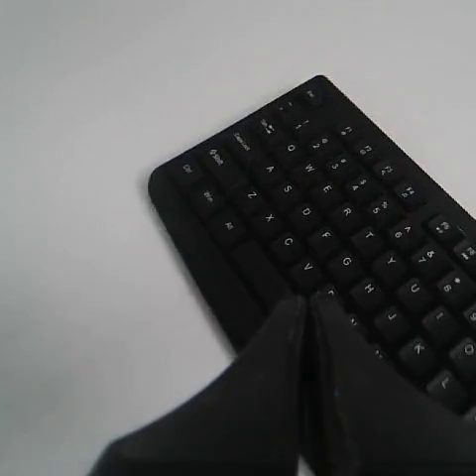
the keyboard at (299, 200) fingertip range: 6.7 inches
